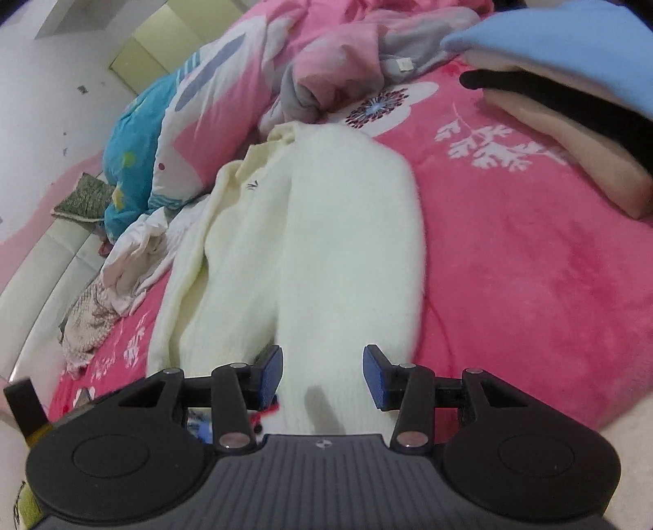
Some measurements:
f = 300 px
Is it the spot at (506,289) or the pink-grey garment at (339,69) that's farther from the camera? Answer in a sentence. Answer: The more distant is the pink-grey garment at (339,69).
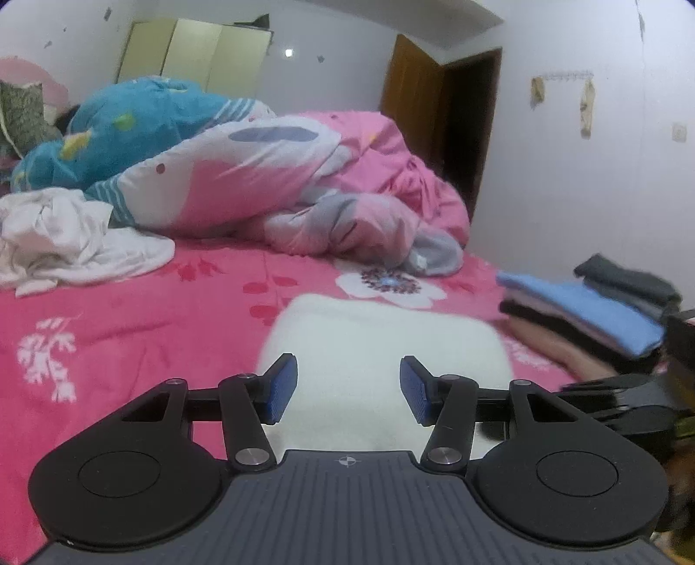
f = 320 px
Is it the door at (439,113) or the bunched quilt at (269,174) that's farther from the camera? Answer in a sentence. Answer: The more distant is the door.
